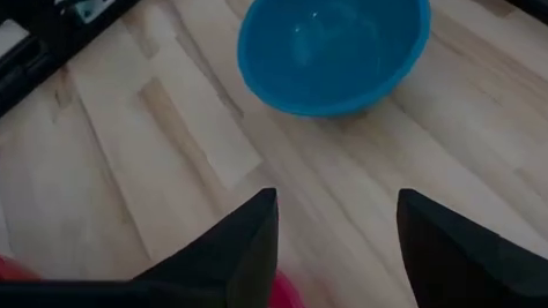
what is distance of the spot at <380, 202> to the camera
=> 0.289 m
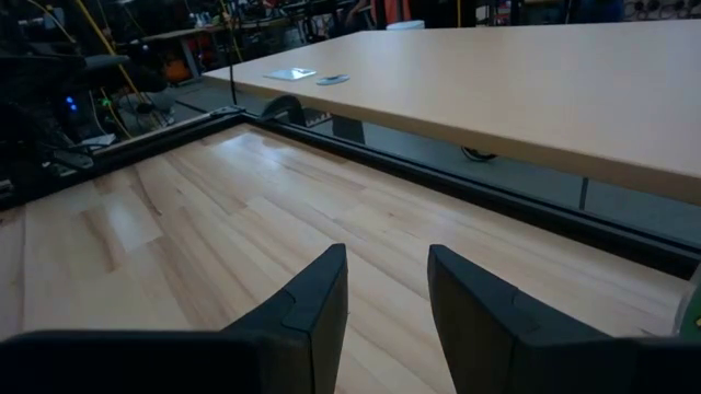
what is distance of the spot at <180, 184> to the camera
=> 0.535 m
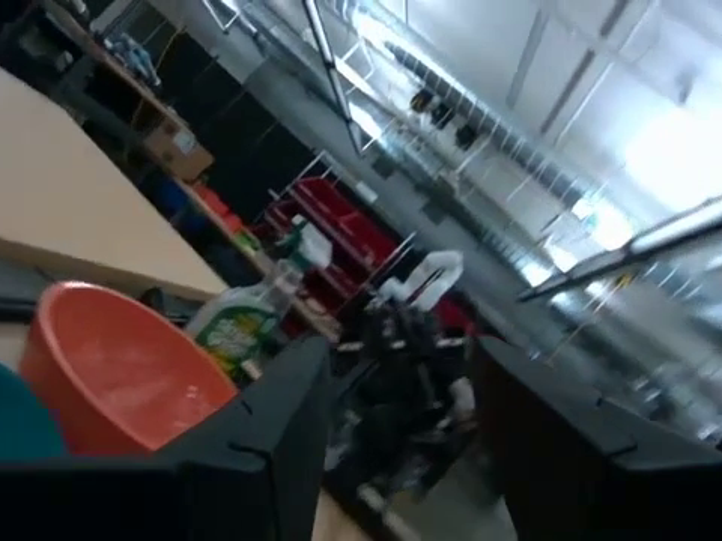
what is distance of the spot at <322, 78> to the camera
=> 4.663 m
